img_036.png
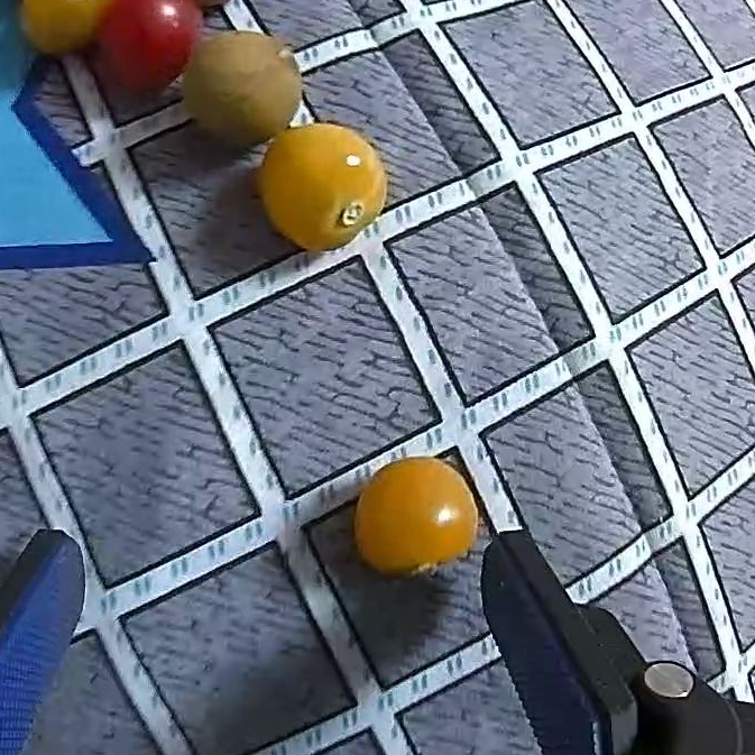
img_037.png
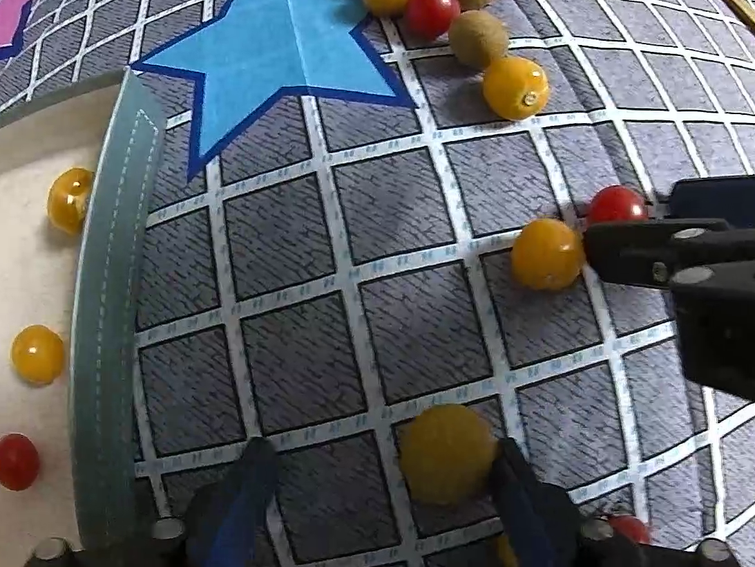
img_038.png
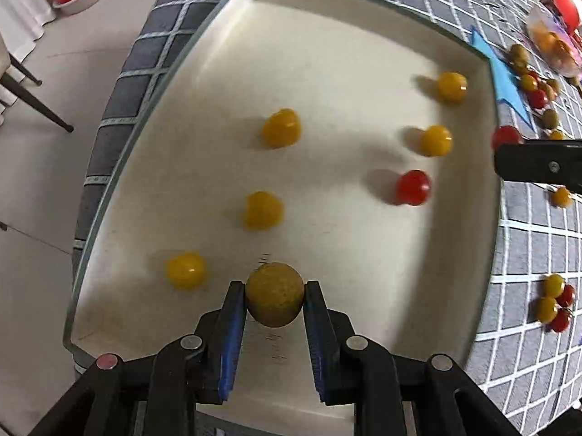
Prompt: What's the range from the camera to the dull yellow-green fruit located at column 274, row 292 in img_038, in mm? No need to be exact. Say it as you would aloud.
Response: one hundred eight millimetres

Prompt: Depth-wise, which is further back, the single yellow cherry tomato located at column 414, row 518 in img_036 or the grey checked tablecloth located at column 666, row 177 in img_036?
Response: the grey checked tablecloth

